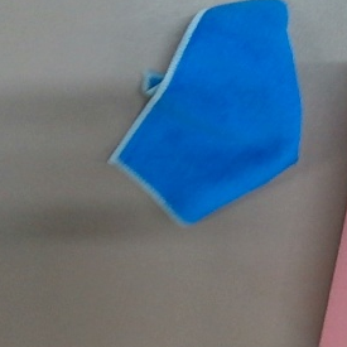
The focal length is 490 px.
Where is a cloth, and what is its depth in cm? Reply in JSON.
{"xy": [225, 130], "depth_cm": 43.1}
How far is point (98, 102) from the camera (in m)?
0.442
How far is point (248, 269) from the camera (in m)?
0.495
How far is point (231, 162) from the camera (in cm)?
44.0
